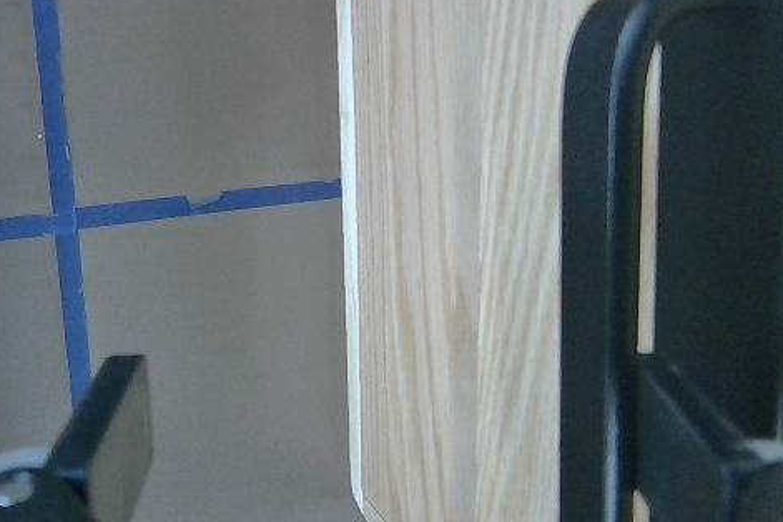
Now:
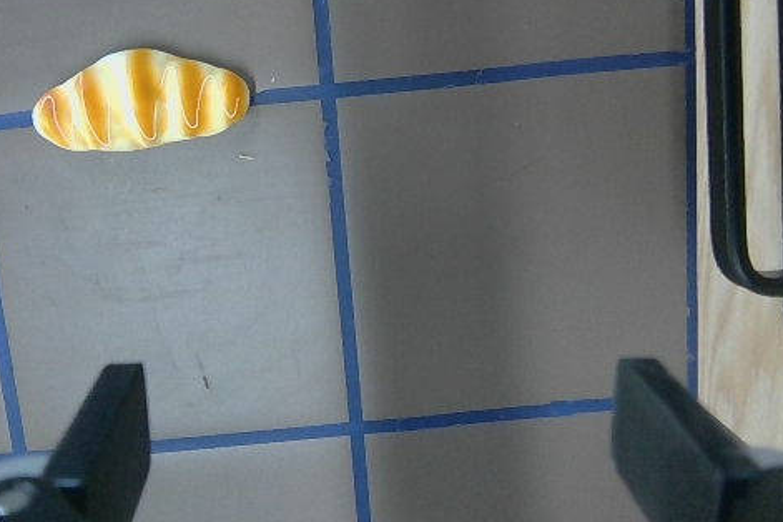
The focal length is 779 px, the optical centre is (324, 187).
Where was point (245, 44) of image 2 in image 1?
out of view
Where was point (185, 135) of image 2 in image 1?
out of view
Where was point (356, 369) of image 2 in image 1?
out of view
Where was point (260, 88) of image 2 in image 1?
out of view
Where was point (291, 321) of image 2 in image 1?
out of view
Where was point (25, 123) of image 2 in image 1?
out of view
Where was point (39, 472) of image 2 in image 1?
on the gripper
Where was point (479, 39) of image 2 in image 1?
out of view
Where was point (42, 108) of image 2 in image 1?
out of view
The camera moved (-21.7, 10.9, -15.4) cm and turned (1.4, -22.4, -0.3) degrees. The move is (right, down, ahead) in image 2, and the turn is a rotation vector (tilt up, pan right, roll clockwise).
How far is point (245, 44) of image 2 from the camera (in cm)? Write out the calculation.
Match in image 1: out of view, so can't triangulate
Depth ≈ 50.5 cm
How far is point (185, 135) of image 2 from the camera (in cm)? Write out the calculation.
Match in image 1: out of view, so can't triangulate
Depth ≈ 49.0 cm
